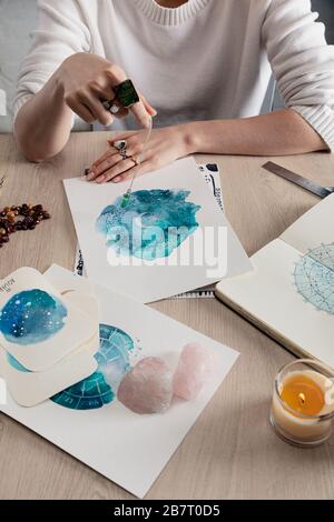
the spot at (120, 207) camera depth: 45 inches.
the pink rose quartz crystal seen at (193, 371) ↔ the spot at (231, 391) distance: 2 inches.
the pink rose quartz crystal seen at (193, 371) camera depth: 36 inches.
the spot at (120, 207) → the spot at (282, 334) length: 12 inches.
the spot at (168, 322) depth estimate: 39 inches.
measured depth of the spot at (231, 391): 36 inches.
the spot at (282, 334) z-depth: 38 inches.
